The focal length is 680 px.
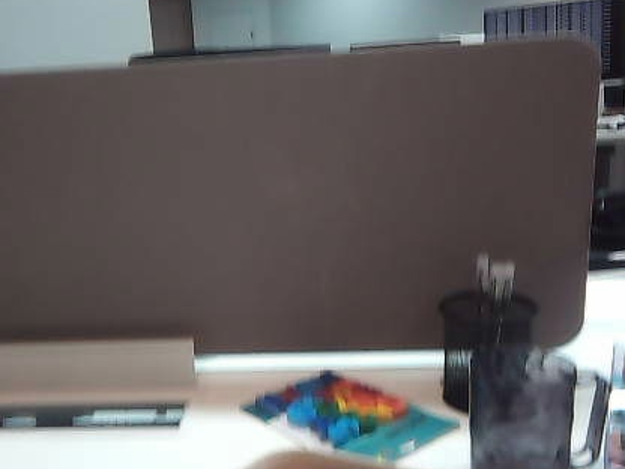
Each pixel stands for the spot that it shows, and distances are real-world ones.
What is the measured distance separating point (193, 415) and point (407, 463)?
0.223 m

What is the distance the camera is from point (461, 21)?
522.2 cm

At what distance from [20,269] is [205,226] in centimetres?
21.8

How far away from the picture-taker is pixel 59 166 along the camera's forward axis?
2.360 ft

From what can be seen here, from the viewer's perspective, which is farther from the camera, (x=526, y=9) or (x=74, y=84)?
(x=526, y=9)

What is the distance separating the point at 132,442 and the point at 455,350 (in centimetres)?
32.4

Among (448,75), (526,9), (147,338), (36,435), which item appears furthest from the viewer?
(526,9)

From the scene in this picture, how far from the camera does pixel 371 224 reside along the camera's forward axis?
0.732 meters

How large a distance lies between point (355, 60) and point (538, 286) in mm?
306

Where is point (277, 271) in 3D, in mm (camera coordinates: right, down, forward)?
(-39, 40, 745)

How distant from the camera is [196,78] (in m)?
0.698

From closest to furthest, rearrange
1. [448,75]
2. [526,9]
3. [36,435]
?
[36,435] → [448,75] → [526,9]

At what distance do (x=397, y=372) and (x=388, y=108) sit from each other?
0.948 feet

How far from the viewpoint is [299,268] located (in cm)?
74.5

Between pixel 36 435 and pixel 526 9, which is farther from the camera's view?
pixel 526 9

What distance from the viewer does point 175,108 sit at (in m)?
0.705

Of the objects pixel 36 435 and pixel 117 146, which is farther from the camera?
pixel 117 146

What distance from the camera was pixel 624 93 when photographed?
14.932 feet

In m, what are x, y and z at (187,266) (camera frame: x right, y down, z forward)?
(-0.138, 0.036, 0.745)

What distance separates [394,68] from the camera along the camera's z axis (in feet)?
2.283

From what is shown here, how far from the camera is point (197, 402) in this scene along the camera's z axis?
706 mm

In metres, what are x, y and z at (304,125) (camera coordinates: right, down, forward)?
(-0.009, -0.112, 0.708)

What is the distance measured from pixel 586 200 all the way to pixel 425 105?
19.1 centimetres
